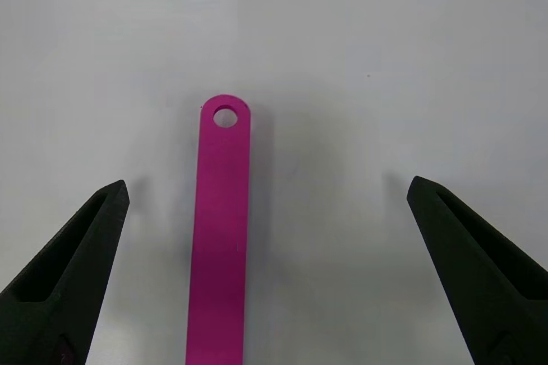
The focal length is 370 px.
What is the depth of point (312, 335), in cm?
14.3
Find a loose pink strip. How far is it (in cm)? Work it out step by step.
Pixel: (220, 247)
Endpoints: (191, 246), (246, 248)
Size in the image = sqrt((246 - 191)^2 + (248 - 246)^2) = 55 px
Physical size: about 2.0 cm
Distance from the camera = focal length * physical size / size in the image = 370 * 2.0 / 55 = 13.5 cm
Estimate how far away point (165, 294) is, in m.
0.143
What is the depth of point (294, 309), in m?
0.144
